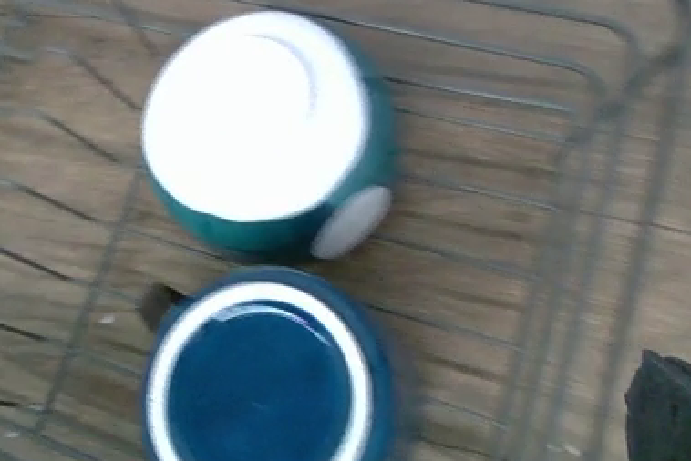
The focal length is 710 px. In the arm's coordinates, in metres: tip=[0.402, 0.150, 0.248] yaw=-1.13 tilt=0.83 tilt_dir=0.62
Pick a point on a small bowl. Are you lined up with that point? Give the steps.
Small bowl: at (274, 392)
Going straight down, the gripper lands at: (373, 410)
Gap right in the picture ≈ -0.030 m
Gap up in the picture ≈ 0.005 m
Picture right, in the arm's axes = (cos(yaw), sin(yaw)) = (cos(-1.13), sin(-1.13)) = (0.427, -0.904)
Picture up, in the arm's axes = (-sin(yaw), cos(yaw)) = (0.904, 0.427)
Move = gap right · picture right + gap up · picture up = -0.030 · (0.427, -0.904) + 0.005 · (0.904, 0.427) = (-0.008, 0.029) m
Target = tip + move = (0.402, 0.150) + (-0.008, 0.029) = (0.394, 0.179) m
Length of the move = √((-0.008)² + 0.029²) = 0.030 m
Lined up (within 0.02 m)? 0.030 ≥ 0.02, so no
